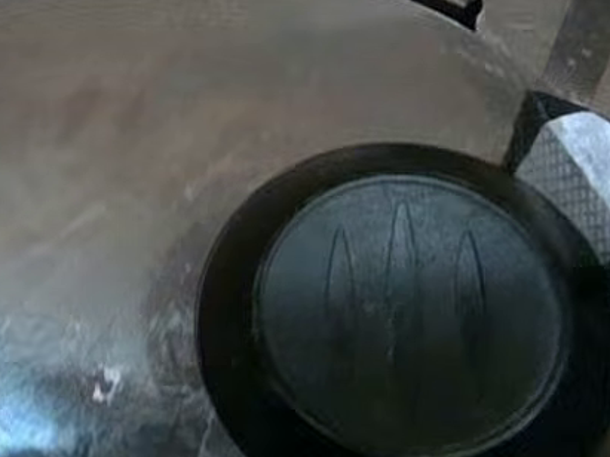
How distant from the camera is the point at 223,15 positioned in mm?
117

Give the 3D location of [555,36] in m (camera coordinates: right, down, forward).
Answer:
(0.033, -0.026, 0.142)

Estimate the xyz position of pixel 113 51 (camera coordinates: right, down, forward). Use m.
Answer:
(-0.023, -0.021, 0.113)

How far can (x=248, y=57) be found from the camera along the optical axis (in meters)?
0.115

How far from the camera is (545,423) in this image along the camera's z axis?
8.9 centimetres

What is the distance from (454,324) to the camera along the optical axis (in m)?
0.098

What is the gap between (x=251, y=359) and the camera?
0.085m

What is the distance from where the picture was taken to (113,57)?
0.113 metres

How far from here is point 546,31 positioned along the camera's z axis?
141mm

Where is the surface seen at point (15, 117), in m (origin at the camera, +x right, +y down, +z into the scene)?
(-0.034, -0.013, 0.109)

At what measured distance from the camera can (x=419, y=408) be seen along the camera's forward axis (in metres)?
0.093

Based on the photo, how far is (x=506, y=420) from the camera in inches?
3.65
